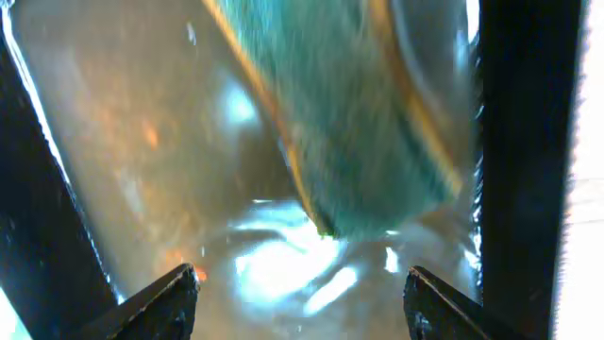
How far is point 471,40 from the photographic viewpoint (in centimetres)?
10.2

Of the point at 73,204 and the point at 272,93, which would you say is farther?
the point at 73,204

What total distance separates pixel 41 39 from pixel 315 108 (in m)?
0.107

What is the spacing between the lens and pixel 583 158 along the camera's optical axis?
0.379ft

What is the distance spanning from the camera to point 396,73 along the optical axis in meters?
0.108

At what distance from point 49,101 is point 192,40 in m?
0.067

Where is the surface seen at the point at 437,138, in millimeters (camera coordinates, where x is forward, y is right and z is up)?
(115, 52, 11)

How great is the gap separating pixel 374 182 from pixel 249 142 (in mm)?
53

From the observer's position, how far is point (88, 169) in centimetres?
13.3

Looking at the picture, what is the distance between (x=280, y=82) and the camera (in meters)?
0.113

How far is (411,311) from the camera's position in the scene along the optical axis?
0.089 metres

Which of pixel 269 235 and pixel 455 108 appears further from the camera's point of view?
pixel 269 235

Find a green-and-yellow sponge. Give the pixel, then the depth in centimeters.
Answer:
[349,124], 11.6 centimeters

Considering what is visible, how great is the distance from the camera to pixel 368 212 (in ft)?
0.421

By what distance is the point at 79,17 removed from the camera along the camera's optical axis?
11.1 cm

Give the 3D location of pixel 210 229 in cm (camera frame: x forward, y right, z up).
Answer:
(13.9, -4.0, -2.7)

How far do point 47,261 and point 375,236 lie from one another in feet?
0.450

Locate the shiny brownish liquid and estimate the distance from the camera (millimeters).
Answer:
(142, 142), 127 millimeters
